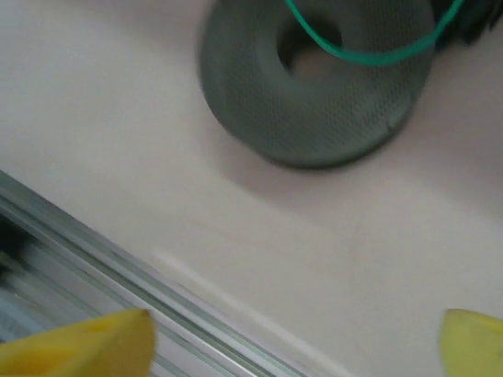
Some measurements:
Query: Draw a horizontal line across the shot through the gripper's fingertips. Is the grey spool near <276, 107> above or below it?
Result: Above.
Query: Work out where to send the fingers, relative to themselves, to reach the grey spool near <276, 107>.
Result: Left by 1.7 centimetres, up by 0.5 centimetres, forward by 23.5 centimetres.
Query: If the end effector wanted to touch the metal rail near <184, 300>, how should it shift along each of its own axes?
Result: Left by 11.6 centimetres, down by 19.0 centimetres, forward by 21.7 centimetres.
